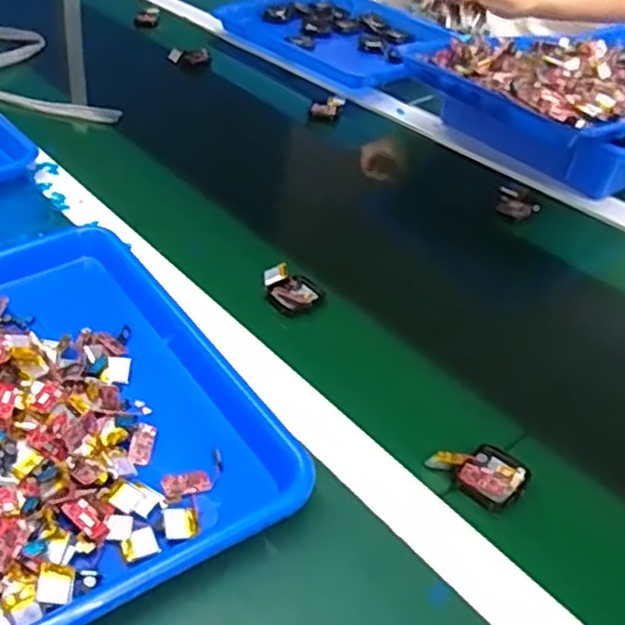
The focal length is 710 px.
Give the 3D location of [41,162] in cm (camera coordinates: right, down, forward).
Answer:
(-28.8, -16.0, 71.5)

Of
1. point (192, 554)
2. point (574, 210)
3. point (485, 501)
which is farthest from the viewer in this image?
point (574, 210)

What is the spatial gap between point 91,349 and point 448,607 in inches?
11.32

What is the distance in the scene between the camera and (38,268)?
0.578m

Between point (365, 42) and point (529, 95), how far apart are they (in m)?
0.354

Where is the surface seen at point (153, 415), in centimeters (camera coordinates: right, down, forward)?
(-11.2, 7.2, 48.5)

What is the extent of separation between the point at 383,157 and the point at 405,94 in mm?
481

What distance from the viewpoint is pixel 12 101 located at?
2.806 ft

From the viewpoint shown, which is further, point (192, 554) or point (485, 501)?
point (485, 501)

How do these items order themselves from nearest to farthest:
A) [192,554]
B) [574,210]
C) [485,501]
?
[192,554]
[485,501]
[574,210]

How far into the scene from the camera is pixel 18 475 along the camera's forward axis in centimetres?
41.5

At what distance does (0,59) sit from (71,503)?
0.731m

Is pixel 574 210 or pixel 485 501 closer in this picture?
pixel 485 501

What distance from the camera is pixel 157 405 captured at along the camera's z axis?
0.494 meters

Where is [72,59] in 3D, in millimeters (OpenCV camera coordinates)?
(-485, -512, 1365)

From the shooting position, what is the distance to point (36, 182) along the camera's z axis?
0.700m

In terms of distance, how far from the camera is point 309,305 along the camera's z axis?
60.6 centimetres

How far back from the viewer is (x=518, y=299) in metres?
0.802

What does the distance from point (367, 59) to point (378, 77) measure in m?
0.087

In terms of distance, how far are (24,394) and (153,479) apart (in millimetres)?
104

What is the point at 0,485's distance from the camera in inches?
16.03

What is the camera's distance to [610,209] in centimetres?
79.0
